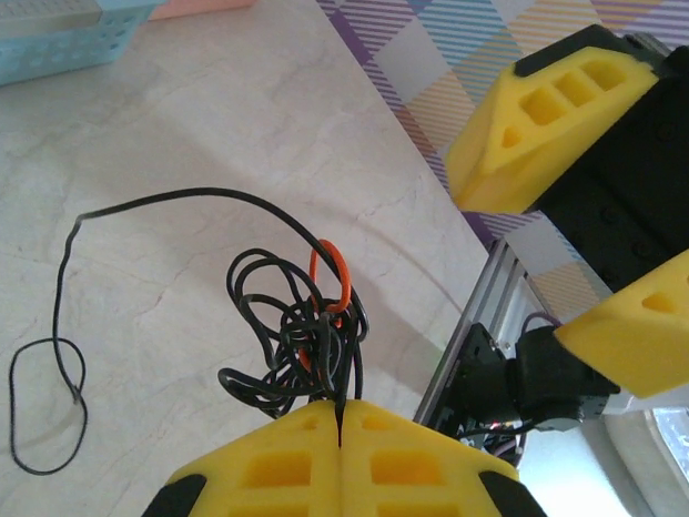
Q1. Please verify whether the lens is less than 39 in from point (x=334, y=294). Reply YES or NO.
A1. YES

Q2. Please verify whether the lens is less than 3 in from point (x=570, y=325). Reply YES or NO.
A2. NO

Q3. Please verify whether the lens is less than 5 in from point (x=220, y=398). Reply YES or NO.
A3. NO

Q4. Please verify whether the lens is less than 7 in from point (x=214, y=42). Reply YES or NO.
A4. NO

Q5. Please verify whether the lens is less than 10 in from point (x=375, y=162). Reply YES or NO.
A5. NO

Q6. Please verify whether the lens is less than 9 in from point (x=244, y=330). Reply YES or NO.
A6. NO

